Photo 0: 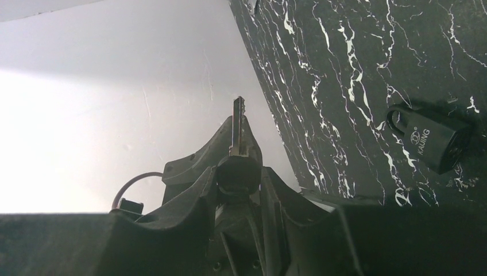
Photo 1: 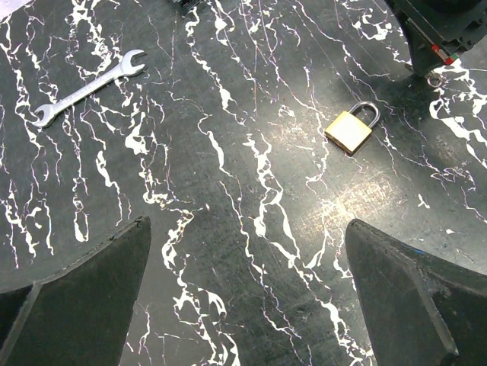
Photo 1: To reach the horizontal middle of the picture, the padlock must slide left.
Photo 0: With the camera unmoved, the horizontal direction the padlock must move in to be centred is left.
